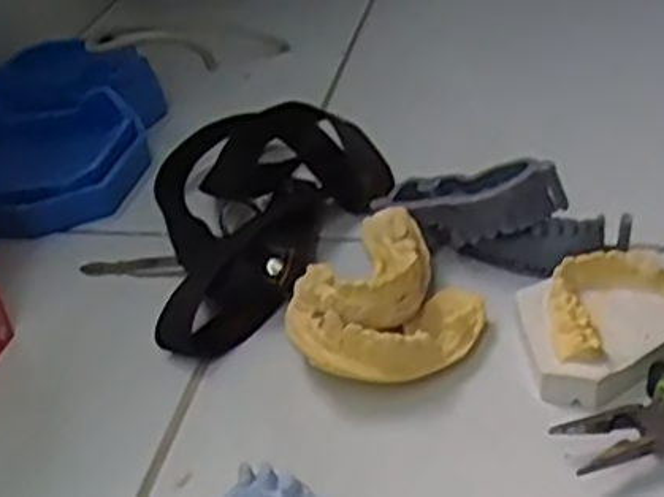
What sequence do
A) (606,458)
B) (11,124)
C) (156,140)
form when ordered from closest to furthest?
1. (606,458)
2. (11,124)
3. (156,140)

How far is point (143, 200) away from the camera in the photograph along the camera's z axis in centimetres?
43.7

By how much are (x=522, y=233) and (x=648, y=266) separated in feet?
0.172

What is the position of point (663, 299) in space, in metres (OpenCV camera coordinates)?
(0.119, 0.019, 0.333)

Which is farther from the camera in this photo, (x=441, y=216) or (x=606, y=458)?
(x=441, y=216)

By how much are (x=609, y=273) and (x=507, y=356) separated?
0.050 meters

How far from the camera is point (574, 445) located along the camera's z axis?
0.976ft

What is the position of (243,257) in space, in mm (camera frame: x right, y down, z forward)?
(-34, 3, 366)

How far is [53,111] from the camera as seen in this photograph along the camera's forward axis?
47.4cm

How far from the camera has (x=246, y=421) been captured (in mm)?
326

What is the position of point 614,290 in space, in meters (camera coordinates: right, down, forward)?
(0.104, 0.015, 0.341)

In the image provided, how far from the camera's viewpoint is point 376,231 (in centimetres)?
37.2

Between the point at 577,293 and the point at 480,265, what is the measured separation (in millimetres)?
50

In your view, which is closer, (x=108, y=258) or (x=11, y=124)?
(x=108, y=258)

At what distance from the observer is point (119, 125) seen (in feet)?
1.512

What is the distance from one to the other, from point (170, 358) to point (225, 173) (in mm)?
98

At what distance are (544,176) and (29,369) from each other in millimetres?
210

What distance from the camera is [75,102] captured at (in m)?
0.474

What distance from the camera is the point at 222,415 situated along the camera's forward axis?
32.9cm

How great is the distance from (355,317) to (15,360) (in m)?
0.139

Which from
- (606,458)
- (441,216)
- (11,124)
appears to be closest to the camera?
(606,458)

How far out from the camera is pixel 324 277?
35.1 cm
